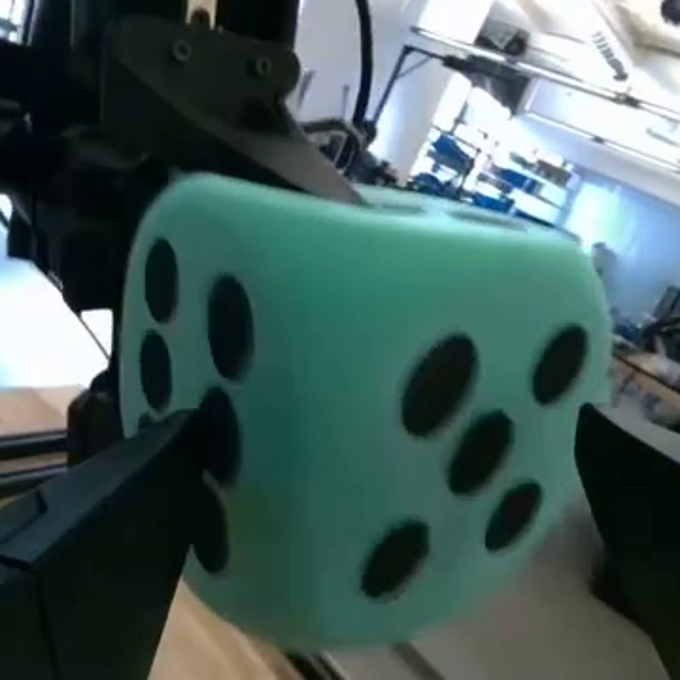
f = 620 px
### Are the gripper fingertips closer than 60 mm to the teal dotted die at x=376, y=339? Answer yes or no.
Yes

